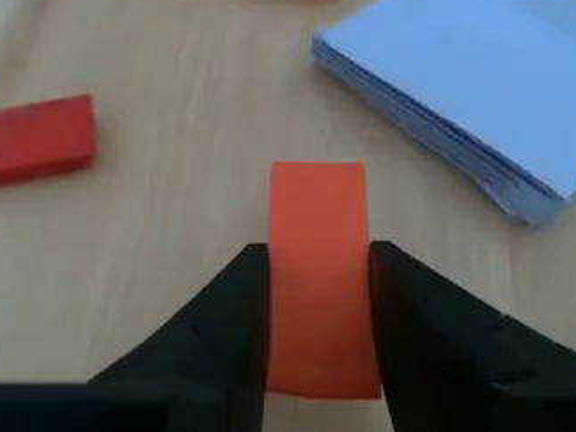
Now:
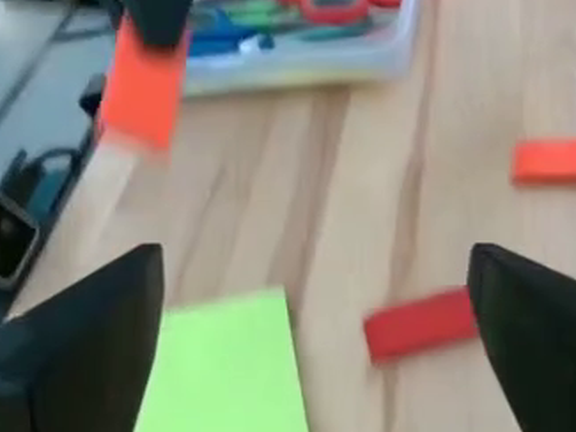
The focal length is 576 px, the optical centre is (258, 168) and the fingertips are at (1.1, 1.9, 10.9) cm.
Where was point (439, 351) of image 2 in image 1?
[21, 187]
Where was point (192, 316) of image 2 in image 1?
out of view
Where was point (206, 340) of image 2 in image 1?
out of view
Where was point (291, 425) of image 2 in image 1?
out of view
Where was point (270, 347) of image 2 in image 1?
out of view
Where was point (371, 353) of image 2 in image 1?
out of view
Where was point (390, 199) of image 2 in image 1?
out of view
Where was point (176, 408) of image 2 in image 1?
out of view
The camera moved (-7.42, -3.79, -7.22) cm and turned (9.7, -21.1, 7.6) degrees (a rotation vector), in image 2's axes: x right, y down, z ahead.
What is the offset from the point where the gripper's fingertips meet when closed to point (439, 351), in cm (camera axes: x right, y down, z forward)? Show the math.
In image 1: (21, 187)
Lens distortion: small
With the camera's turn undone = (21, 187) rotated by (-9.7, 21.1, -7.6) degrees = (253, 298)
Parallax in x = 253 - 439 = -186 px
Pixels from centre = 253 - 258 = -5 px
Depth = (focal length * move right - pixels from centre * move ahead) / parallax = (576 * (-7.42) - (-5) * (-7.22)) / (-186) = (-4273.92 - 36.1) / (-186) = -4310.02 / (-186) = 23.2 cm
Right of the camera = (x - centre x) * depth / focal length = (439 - 258) * 23.2 / 576 = 7.3 cm
Down from the camera = (y - centre y) * depth / focal length = (351 - 168) * 23.2 / 576 = 7.4 cm
From the fingertips = (right, down, depth) - fingertips = (7.3, 7.4, 23.2) - (1.1, 1.9, 10.9) = (6.2, 5.5, 12.3) cm
Between the fingers? no
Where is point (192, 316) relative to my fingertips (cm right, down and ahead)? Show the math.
In image 1: out of view, so can't triangulate
Estimated depth ~ 26.9 cm
Right of the camera = (x - centre x) * depth / focal length = (192 - 258) * 26.9 / 576 = -3.1 cm
Down from the camera = (y - centre y) * depth / focal length = (316 - 168) * 26.9 / 576 = 6.9 cm
From the fingertips = (right, down, depth) - fingertips = (-3.1, 6.9, 26.9) - (1.1, 1.9, 10.9) = (-4.2, 5.0, 16.0) cm
Between the fingers? no
